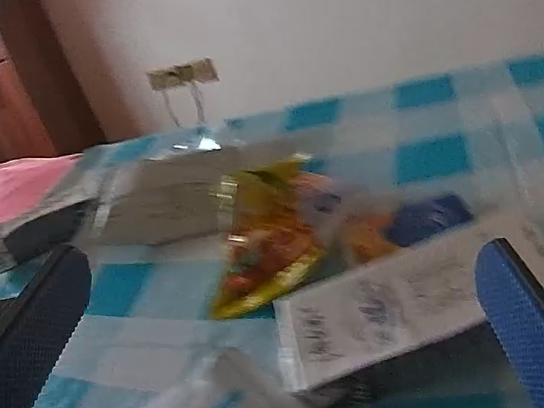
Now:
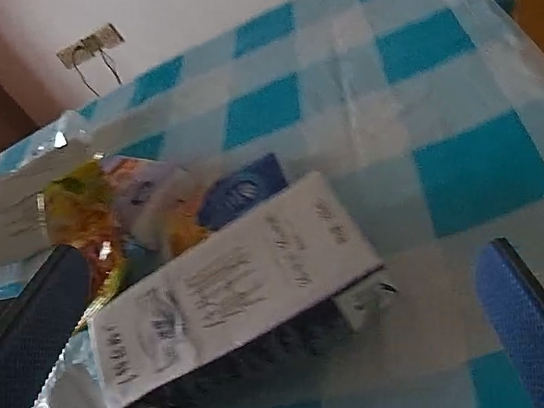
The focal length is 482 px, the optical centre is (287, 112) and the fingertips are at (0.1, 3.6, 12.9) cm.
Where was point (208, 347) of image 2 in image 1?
[423, 332]
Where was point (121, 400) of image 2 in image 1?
[317, 376]
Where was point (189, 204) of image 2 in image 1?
[368, 221]
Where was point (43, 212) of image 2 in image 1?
[232, 196]
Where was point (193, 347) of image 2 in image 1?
[409, 332]
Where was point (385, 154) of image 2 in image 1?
out of view
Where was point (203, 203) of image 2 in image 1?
[391, 221]
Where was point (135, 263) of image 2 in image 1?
[324, 260]
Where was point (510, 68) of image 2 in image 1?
out of view
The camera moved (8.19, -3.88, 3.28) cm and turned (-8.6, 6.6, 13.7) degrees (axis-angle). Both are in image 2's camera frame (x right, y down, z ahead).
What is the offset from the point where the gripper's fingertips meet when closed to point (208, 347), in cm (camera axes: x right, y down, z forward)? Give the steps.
Match in image 1: (423, 332)
Lens distortion: too large to triangulate
Depth ≈ 16.7 cm
Right of the camera ≈ -3.0 cm
Down from the camera ≈ 9.0 cm
Offset = (right, down, depth) - fingertips = (-3.0, 9.0, 16.7) - (0.1, 3.6, 12.9) = (-3.1, 5.4, 3.8) cm
Between the fingers? no
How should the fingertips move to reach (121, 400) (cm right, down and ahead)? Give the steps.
Match in image 1: (317, 376)
Lens distortion: too large to triangulate
Depth ≈ 16.5 cm
Right of the camera ≈ -6.9 cm
Down from the camera ≈ 11.9 cm
Offset = (right, down, depth) - fingertips = (-6.9, 11.9, 16.5) - (0.1, 3.6, 12.9) = (-7.0, 8.3, 3.6) cm
Between the fingers? no
